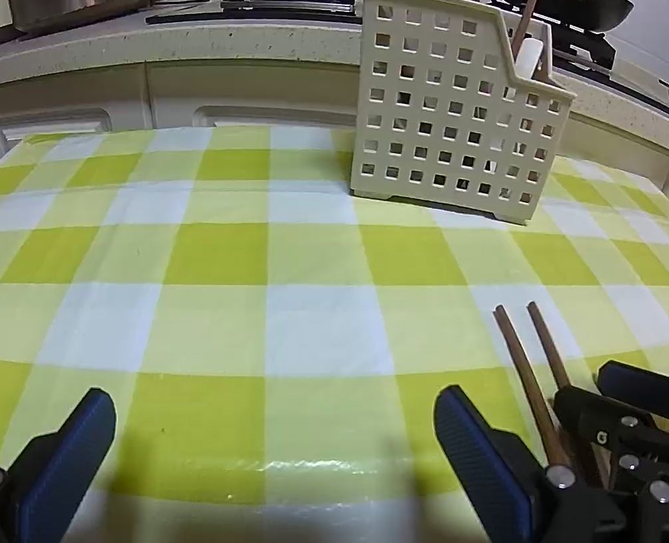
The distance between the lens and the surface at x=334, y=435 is 15 cm.
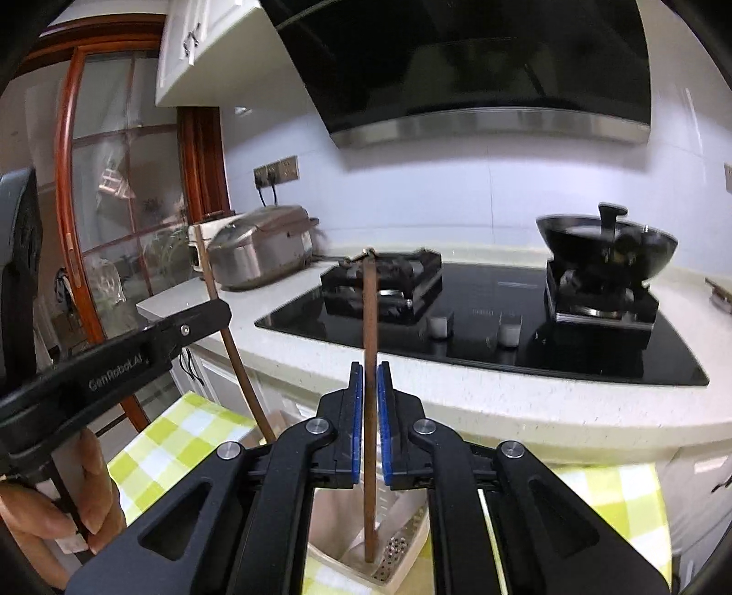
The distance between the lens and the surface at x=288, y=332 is 48 cm.
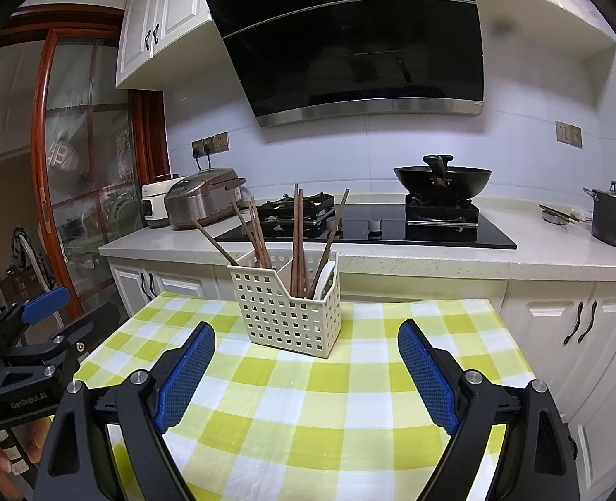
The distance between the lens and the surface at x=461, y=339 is 35 cm.
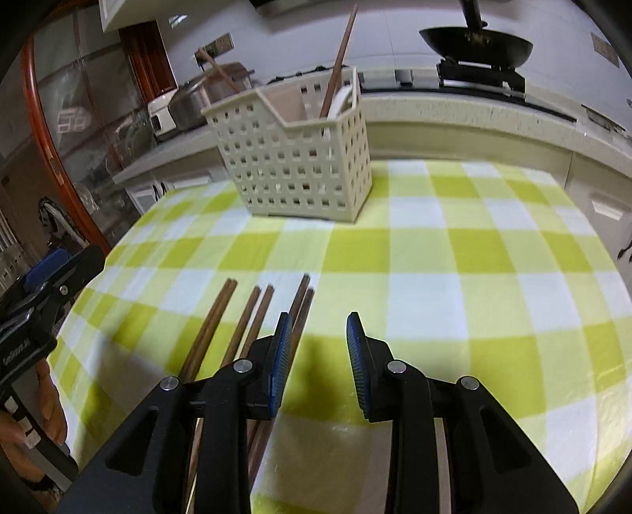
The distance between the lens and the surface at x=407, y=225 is 22 cm.
